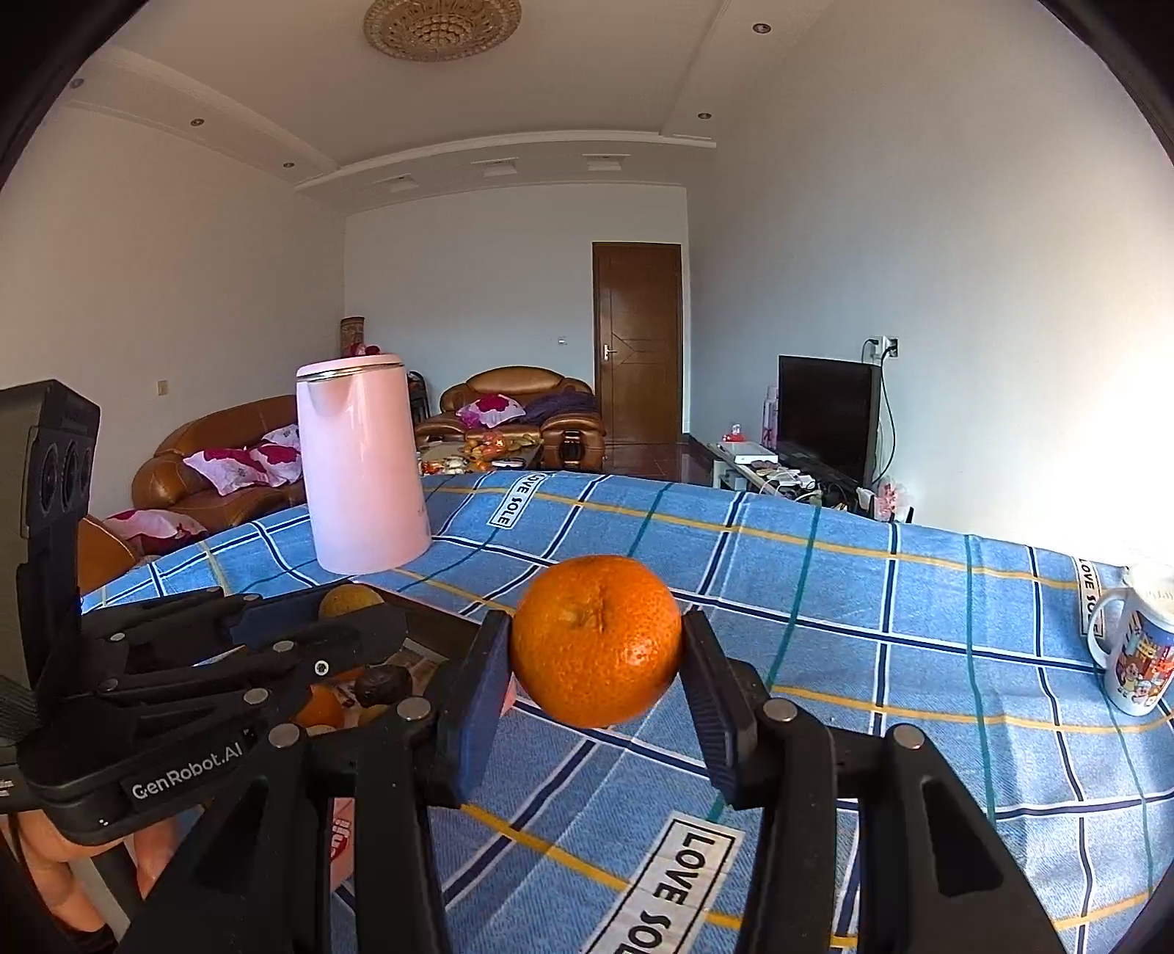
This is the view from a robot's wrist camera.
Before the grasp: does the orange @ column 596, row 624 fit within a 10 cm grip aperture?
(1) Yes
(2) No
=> (1)
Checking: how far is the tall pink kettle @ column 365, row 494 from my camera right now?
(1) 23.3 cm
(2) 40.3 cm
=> (2)
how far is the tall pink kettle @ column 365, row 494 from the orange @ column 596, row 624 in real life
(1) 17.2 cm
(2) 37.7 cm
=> (2)
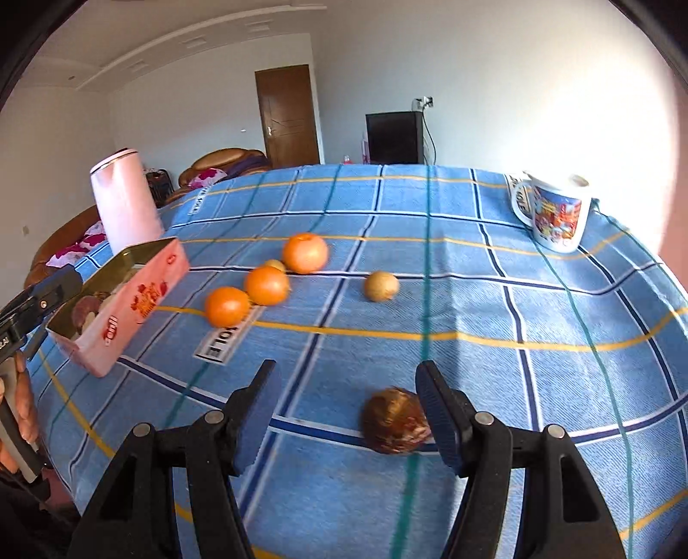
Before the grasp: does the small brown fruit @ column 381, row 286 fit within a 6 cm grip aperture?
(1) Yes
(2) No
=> (1)
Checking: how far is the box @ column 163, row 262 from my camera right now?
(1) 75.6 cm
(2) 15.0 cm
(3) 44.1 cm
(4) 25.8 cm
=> (4)
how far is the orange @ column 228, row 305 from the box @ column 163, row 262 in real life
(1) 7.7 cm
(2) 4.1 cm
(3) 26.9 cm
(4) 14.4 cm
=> (4)
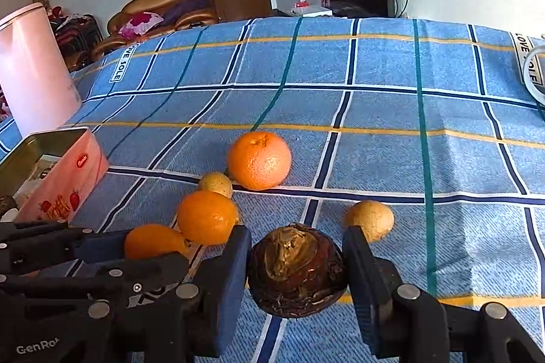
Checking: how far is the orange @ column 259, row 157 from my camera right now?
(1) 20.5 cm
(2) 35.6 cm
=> (1)
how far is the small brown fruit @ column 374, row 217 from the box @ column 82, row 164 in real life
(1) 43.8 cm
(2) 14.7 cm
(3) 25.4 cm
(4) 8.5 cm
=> (3)
